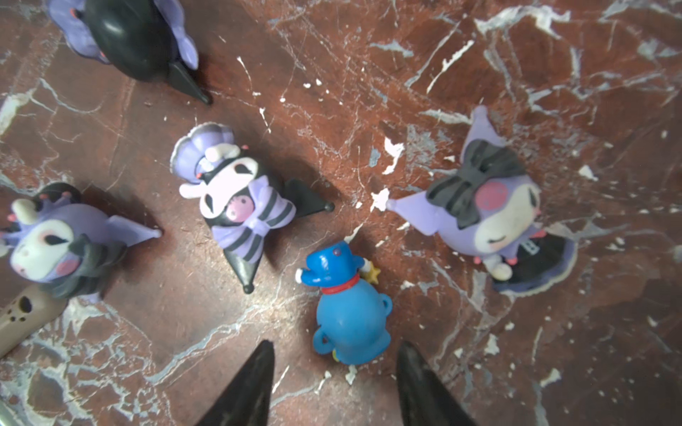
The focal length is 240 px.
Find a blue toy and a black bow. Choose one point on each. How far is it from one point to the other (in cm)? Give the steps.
Blue toy: at (353, 309), depth: about 9.5 cm
Black bow: at (488, 162), depth: about 8.4 cm
Offset across the image: about 7.0 cm
Depth offset = 9.5 - 8.4 = 1.1 cm
Distance = sqrt(offset across the image^2 + depth offset^2) = sqrt(7.0^2 + 1.1^2) = 7.1 cm
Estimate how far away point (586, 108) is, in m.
0.112
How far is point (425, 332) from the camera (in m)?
0.115
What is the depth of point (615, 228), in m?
0.109
